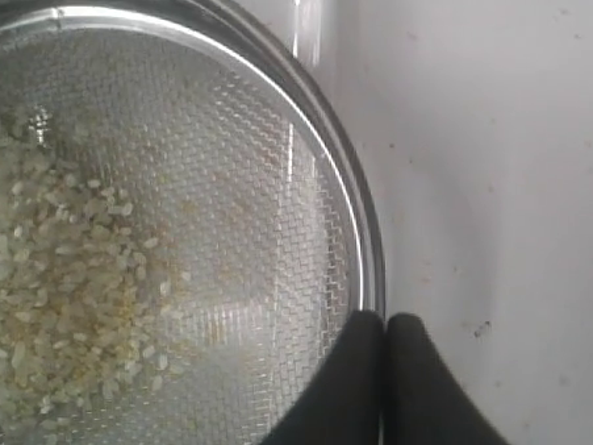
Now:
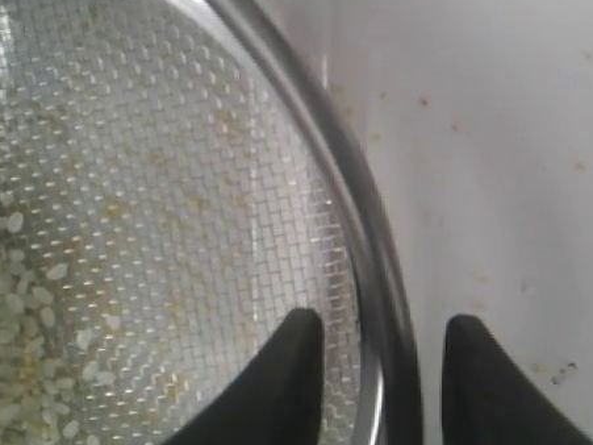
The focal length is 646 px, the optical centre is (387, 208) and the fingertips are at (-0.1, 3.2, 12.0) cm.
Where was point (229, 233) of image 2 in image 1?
[261, 227]
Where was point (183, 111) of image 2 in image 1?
[237, 149]
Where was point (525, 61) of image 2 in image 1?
[455, 122]
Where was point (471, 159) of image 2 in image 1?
[422, 182]
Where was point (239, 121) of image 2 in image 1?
[272, 157]
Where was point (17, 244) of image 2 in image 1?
[126, 224]
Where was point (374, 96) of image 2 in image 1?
[360, 140]
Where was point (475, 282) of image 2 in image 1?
[423, 264]
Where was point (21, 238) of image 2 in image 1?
[129, 220]
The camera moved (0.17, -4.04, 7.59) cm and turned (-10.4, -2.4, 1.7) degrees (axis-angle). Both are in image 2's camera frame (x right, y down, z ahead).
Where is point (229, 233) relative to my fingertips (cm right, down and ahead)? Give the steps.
In image 1: (261, 227)
Lens distortion: small
Corrected for the turn = (261, 227) rotated by (10.4, 2.4, -1.7) degrees = (287, 113)
Shift in y = 113 − 233 = -120 px
Pixels from centre = 113 − 208 = -95 px
Depth = (focal length × move down − pixels from centre × move ahead) ÷ shift = (646 × (-4.04) − (-95) × 7.59) ÷ (-120) = (-2609.84 − (-721.05)) ÷ (-120) = -1888.79 ÷ (-120) = 15.7 cm
Right of the camera = (x − centre x) × depth ÷ focal length = (229 − 387) × 15.7 ÷ 646 = -3.8 cm
Down from the camera = (y − centre y) × depth ÷ focal length = (233 − 208) × 15.7 ÷ 646 = 0.6 cm
From the fingertips = (right, down, depth) − fingertips = (-3.8, 0.6, 15.7) − (-0.1, 3.2, 12.0) = (-3.7, -2.6, 3.7) cm
Between the fingers? no
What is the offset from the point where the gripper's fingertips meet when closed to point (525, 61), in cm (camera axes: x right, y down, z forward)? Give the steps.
In image 1: (455, 122)
Lens distortion: small
Corrected for the turn = (455, 122) rotated by (10.4, 2.4, -1.7) degrees = (482, -5)
Shift in y = -5 − 61 = -66 px
Pixels from centre = -5 − 208 = -213 px
Depth = (focal length × move down − pixels from centre × move ahead) ÷ shift = (646 × (-4.04) − (-213) × 7.59) ÷ (-66) = (-2609.84 − (-1616.67)) ÷ (-66) = -993.17 ÷ (-66) = 15.0 cm
Right of the camera = (x − centre x) × depth ÷ focal length = (525 − 387) × 15.0 ÷ 646 = 3.2 cm
Down from the camera = (y − centre y) × depth ÷ focal length = (61 − 208) × 15.0 ÷ 646 = -3.4 cm
From the fingertips = (right, down, depth) − fingertips = (3.2, -3.4, 15.0) − (-0.1, 3.2, 12.0) = (3.3, -6.6, 3.0) cm
Between the fingers? no
